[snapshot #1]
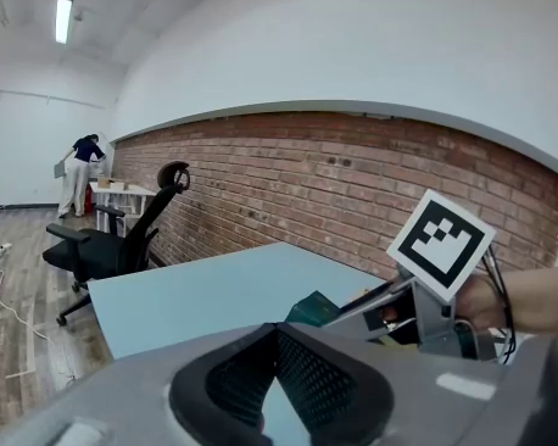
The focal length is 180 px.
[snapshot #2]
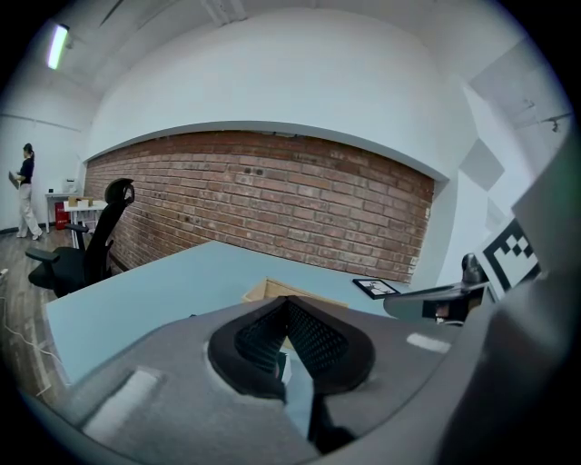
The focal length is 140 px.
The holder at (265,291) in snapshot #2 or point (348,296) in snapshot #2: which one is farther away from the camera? It's point (348,296) in snapshot #2.
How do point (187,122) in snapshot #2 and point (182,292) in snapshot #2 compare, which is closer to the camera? That's point (182,292) in snapshot #2.
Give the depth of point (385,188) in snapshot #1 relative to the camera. It's about 0.705 m away.
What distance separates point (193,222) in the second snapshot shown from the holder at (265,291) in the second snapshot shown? Around 0.742 m.
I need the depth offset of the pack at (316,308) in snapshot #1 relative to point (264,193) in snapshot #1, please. -0.809 m, approximately.
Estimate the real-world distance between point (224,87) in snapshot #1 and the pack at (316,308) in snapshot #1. I'd say 1.293 m.
